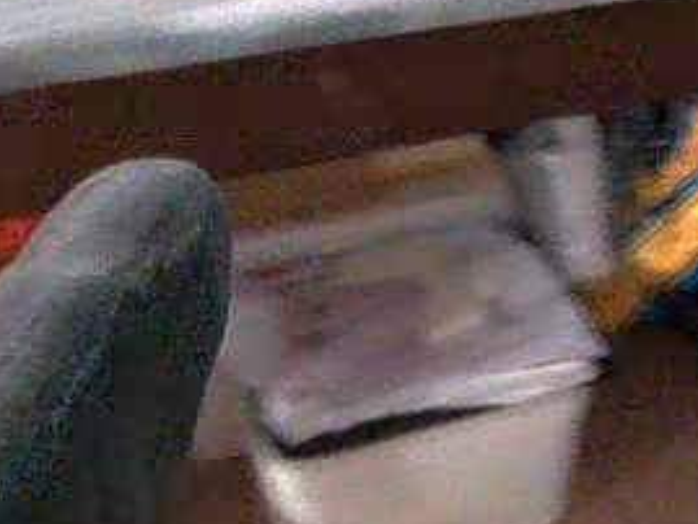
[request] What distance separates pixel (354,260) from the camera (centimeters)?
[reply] 101.4
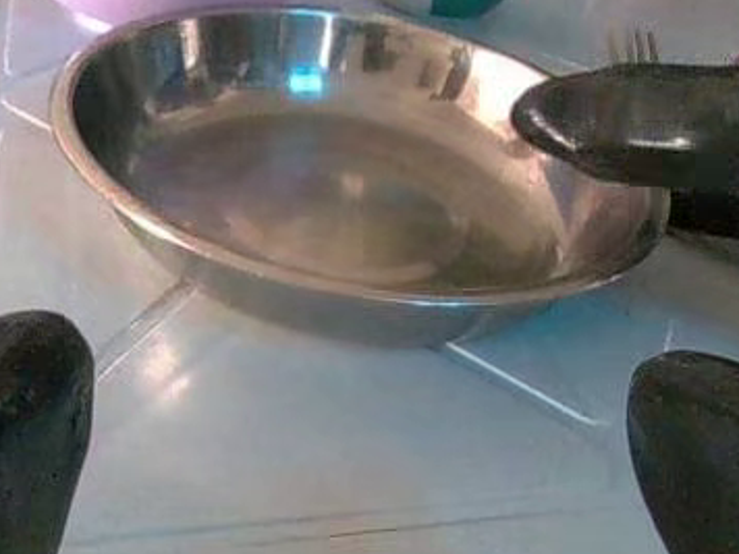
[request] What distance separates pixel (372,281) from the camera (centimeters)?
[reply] 21.6
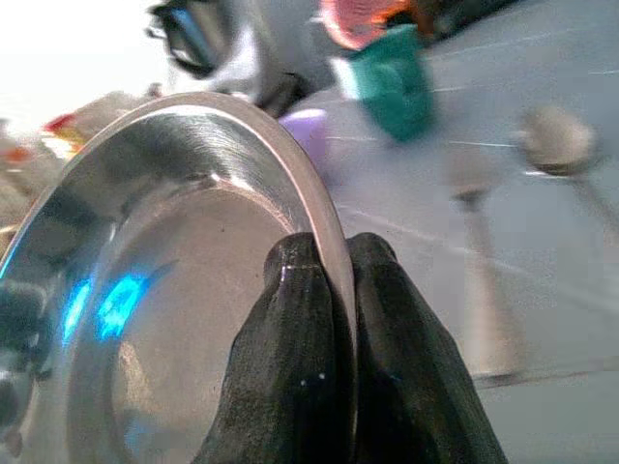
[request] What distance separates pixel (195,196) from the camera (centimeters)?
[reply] 15.6
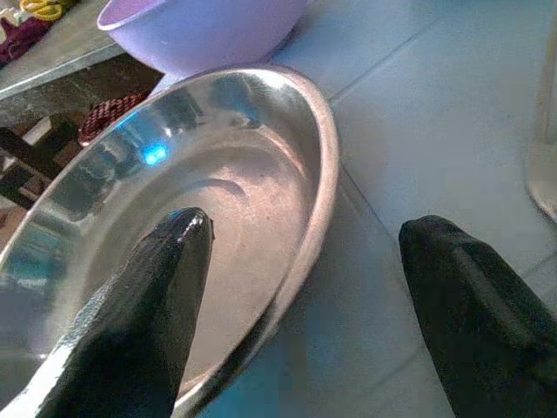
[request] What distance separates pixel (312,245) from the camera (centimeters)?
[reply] 8.3
